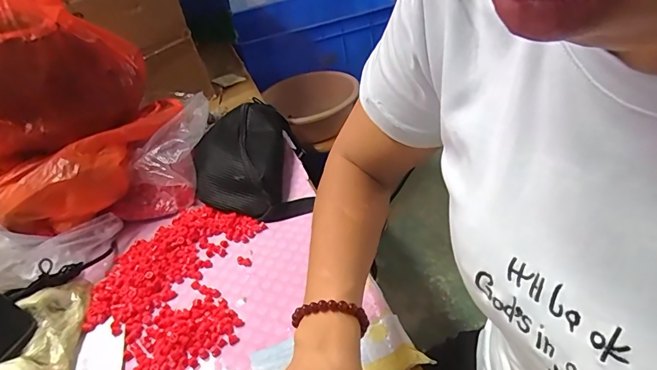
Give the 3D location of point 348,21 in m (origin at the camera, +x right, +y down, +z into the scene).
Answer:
(0.078, -0.626, 1.610)

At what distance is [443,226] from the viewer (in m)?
1.546

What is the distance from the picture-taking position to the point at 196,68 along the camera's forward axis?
960 millimetres

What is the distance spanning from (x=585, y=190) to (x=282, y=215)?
0.463 metres

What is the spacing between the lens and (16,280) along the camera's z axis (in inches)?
20.37

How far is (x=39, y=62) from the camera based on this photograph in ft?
1.855

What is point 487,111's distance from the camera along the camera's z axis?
21.8 cm

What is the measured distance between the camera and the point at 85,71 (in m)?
0.610

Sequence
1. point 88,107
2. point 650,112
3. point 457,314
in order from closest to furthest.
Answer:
point 650,112 < point 88,107 < point 457,314

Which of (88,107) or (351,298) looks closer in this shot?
(351,298)

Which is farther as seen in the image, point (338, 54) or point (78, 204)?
point (338, 54)

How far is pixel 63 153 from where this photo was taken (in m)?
0.574

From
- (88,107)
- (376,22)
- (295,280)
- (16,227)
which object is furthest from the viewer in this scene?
(376,22)

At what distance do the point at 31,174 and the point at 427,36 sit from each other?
1.871ft

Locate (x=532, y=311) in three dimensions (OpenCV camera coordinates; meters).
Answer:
(0.094, 0.058, 0.194)

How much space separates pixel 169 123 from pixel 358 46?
107.3 centimetres

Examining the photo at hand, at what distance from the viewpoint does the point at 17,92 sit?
56.5 cm

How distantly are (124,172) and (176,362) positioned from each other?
313 mm

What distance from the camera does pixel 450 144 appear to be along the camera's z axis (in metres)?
0.244

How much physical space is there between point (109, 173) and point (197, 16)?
0.937 m

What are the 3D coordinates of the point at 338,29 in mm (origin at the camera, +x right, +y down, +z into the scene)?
(39, -592, 1610)

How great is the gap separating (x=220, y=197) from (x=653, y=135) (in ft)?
1.811

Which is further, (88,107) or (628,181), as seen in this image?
(88,107)
